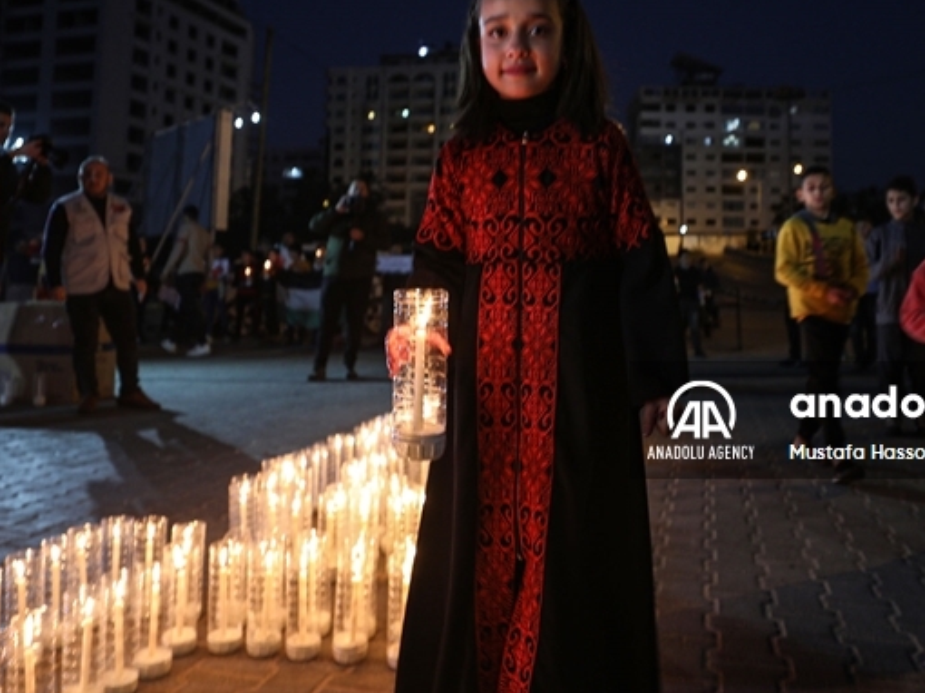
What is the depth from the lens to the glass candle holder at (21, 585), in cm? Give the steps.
Edge pixels: (38, 548), (7, 623)
Actual size across the view: about 24.4 cm
Apparent size = sqrt((38 - 7)^2 + (623 - 548)^2) = 81 px
Focal length: about 880 px
Depth = focal length * actual size / apparent size = 880 * 24.4 / 81 = 265.1 cm
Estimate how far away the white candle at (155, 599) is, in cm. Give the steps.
Edge pixels: (155, 562), (154, 648)
Actual size across the view: about 28.0 cm
Apparent size = sqrt((155 - 154)^2 + (648 - 562)^2) = 86 px
Depth = focal length * actual size / apparent size = 880 * 28.0 / 86 = 286.5 cm
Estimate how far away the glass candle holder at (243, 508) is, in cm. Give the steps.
Edge pixels: (246, 474), (246, 542)
Actual size across the view: about 27.7 cm
Apparent size = 542 - 474 = 68 px
Depth = focal length * actual size / apparent size = 880 * 27.7 / 68 = 358.5 cm
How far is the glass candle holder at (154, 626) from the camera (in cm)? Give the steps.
Edge pixels: (153, 562), (153, 679)
Actual size across the view: about 38.2 cm
Apparent size = 679 - 562 = 117 px
Depth = focal length * actual size / apparent size = 880 * 38.2 / 117 = 287.3 cm
